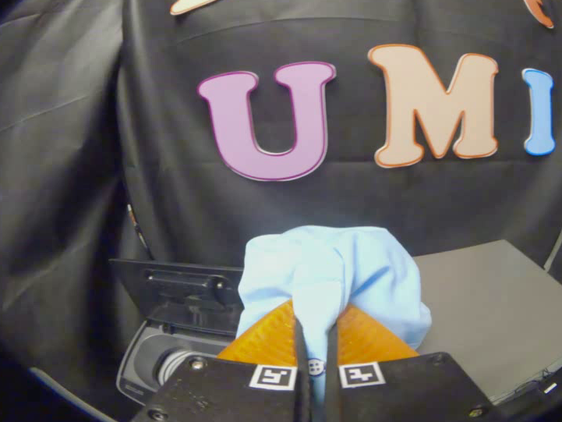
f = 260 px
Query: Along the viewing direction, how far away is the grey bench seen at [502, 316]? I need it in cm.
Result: 19.3 cm.
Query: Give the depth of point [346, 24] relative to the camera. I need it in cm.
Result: 36.1 cm.
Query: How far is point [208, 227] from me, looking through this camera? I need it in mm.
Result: 677 mm.
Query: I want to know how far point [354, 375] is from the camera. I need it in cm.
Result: 6.3 cm.
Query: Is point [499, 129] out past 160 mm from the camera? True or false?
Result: True.
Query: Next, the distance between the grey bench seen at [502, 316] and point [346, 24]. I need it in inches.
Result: 24.3 in.
